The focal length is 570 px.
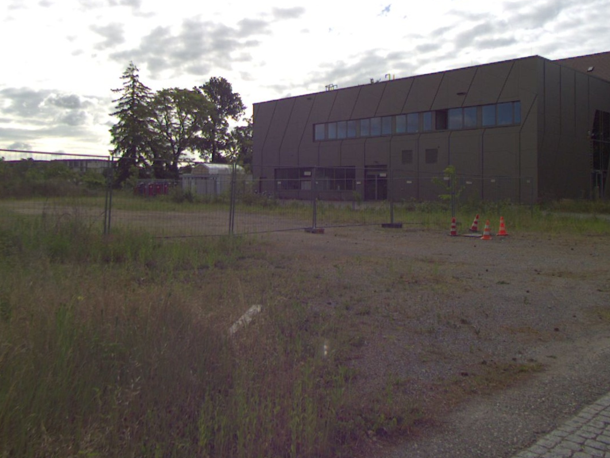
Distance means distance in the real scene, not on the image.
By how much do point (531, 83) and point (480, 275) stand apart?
3418 cm

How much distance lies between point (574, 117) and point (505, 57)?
731cm

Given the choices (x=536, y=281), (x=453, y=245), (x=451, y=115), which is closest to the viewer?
(x=536, y=281)

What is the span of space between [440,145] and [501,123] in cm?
501

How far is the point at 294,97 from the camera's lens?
55.8m

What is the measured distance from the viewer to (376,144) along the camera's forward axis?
49.1m

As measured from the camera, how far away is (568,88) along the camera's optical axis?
4284 cm

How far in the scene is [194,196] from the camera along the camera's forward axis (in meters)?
46.0

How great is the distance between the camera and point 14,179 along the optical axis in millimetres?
68081

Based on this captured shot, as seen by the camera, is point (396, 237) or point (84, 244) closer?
point (84, 244)

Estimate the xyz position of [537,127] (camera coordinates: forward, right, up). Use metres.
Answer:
(39.82, 15.66, 6.70)

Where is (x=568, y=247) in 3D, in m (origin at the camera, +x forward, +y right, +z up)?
(14.66, 6.38, -0.38)

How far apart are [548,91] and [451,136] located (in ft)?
23.5

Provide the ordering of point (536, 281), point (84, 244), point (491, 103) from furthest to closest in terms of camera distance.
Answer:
point (491, 103) > point (84, 244) > point (536, 281)

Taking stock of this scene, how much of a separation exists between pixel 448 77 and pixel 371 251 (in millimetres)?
34541

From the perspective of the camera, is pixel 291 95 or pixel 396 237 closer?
pixel 396 237

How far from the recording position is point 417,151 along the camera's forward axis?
152 feet

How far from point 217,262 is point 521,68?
35860 mm

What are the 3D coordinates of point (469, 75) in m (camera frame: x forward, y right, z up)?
(43.40, 12.27, 11.11)

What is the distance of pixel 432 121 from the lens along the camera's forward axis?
4542cm

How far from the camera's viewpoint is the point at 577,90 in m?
44.1

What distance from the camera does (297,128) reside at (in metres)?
55.6

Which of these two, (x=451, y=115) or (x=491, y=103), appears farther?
(x=451, y=115)
